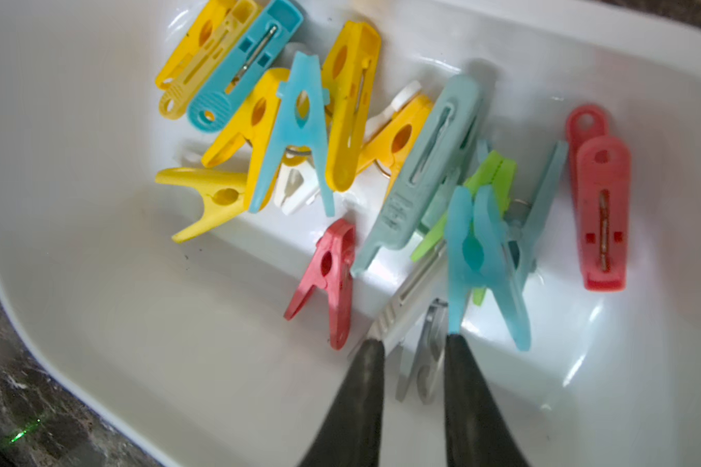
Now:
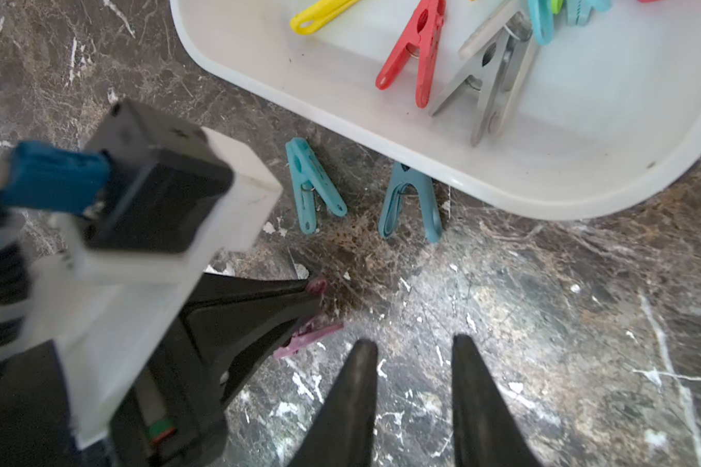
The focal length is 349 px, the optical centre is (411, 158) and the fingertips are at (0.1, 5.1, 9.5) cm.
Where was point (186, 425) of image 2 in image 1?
out of view
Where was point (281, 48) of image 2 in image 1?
[167, 248]
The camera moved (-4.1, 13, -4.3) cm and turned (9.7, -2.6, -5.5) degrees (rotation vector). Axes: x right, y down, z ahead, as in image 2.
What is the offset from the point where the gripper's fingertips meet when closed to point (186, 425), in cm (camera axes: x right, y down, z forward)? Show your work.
In image 1: out of view, so can't triangulate
Depth by eye ≈ 11.6 cm
Right of the camera ≈ -7.5 cm
Down from the camera ≈ 8.3 cm
Offset = (right, down, depth) − fingertips = (-7.5, 8.3, 11.6) − (0.1, 5.1, 9.5) = (-7.6, 3.2, 2.1) cm
Between the fingers? no
